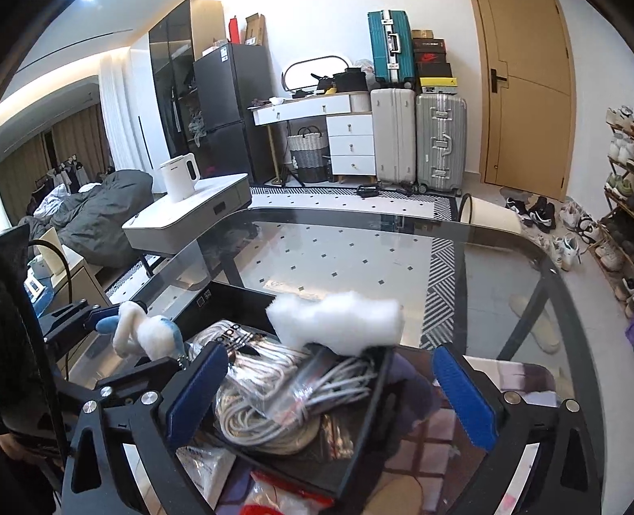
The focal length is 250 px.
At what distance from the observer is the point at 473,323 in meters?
0.23

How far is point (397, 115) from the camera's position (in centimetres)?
142.3

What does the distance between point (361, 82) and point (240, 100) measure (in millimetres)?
1014

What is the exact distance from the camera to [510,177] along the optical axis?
1.64 metres

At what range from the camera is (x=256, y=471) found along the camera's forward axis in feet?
0.43

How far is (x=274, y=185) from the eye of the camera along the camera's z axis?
2192 millimetres

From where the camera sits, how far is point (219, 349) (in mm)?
99

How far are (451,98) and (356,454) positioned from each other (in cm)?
177.1

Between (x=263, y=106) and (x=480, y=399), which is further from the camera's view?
(x=263, y=106)

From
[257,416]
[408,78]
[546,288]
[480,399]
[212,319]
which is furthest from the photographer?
[408,78]

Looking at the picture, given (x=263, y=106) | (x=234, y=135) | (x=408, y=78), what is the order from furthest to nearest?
1. (x=234, y=135)
2. (x=263, y=106)
3. (x=408, y=78)

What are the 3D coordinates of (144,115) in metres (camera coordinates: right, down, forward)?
(-2.206, -1.845, 2.217)

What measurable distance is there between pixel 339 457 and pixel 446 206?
1620 millimetres

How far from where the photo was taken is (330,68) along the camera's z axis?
5.508 ft

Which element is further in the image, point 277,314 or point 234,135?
point 234,135

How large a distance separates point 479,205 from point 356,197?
0.92 m

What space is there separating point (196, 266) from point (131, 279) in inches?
51.22

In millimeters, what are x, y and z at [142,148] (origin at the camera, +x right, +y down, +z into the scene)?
(-2361, -1515, 2530)

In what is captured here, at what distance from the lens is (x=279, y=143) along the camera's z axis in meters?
2.22

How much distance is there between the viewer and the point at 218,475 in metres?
0.12

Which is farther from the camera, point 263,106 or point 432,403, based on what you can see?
point 263,106

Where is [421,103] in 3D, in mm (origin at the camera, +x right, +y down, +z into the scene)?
(659, -1023, 1303)

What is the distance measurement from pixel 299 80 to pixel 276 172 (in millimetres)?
913
